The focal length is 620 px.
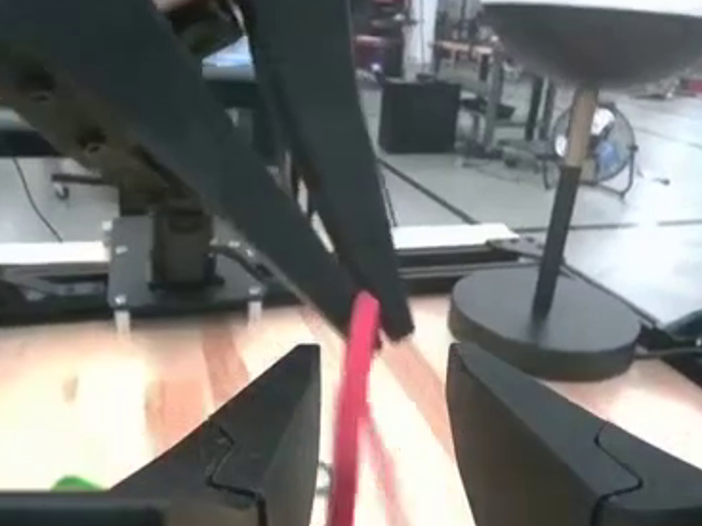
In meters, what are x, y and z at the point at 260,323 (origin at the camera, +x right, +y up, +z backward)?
(-0.076, -0.050, -0.516)

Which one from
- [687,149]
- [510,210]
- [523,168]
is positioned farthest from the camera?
[687,149]

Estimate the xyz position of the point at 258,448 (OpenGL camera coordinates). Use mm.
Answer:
(-10, -20, -68)

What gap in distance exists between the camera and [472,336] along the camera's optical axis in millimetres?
497

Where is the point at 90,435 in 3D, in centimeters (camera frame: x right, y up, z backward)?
(-15.7, -10.4, -37.0)

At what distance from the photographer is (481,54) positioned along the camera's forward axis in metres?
4.416

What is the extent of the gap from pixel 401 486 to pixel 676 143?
5.434 metres

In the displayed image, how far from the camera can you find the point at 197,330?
0.495 meters

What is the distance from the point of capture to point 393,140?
4.254 metres

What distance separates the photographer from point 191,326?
0.500 metres

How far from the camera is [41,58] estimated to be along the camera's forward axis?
0.301 ft

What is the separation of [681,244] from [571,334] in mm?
3295

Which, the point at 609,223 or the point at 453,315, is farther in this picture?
the point at 609,223

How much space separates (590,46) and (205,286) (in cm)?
33.6

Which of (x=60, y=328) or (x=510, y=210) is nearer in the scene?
(x=60, y=328)

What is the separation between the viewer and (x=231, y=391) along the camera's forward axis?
0.425m

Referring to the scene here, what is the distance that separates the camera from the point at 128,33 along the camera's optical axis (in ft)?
0.307

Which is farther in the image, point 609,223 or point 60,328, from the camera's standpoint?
point 609,223

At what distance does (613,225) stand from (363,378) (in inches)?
148.23

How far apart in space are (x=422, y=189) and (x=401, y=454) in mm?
3417

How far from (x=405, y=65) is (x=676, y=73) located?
4185 mm

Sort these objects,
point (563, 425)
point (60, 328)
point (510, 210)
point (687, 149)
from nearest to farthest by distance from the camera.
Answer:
point (563, 425) < point (60, 328) < point (510, 210) < point (687, 149)

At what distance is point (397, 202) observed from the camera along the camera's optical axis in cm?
346.9
